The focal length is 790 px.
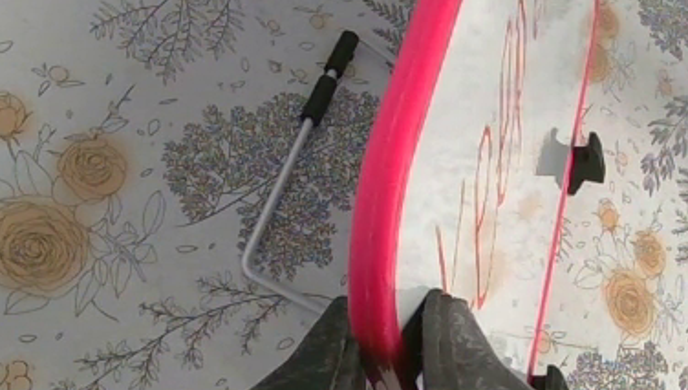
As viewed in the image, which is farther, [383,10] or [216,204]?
[383,10]

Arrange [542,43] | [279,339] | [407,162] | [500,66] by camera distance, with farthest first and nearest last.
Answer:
[279,339] → [542,43] → [500,66] → [407,162]

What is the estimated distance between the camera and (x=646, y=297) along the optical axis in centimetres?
46.6

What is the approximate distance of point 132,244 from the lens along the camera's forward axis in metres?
0.333

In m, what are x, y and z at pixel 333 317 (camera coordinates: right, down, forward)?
(-0.001, 0.019, 0.125)

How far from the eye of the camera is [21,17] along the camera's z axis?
0.347 metres

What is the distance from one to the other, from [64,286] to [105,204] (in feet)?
0.126

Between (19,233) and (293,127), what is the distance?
13.5 cm

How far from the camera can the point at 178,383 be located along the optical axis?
321 millimetres

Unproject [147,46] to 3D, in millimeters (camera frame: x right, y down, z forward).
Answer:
(-88, -67, 369)

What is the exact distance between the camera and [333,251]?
0.376 metres

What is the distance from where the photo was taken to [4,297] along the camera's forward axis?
304 millimetres

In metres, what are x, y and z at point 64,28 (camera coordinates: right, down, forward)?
(-0.120, -0.072, 0.354)

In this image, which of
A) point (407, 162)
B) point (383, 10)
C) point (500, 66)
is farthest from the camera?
point (383, 10)

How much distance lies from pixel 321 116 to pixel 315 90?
1.3 cm

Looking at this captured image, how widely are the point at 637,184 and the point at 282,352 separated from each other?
0.277 meters

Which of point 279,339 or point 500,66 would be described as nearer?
point 500,66

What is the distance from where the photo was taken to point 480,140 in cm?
17.6

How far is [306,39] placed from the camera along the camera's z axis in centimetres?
41.3

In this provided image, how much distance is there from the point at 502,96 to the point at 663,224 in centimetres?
34.7

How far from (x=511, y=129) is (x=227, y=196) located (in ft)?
0.579

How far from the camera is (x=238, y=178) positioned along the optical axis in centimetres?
36.7
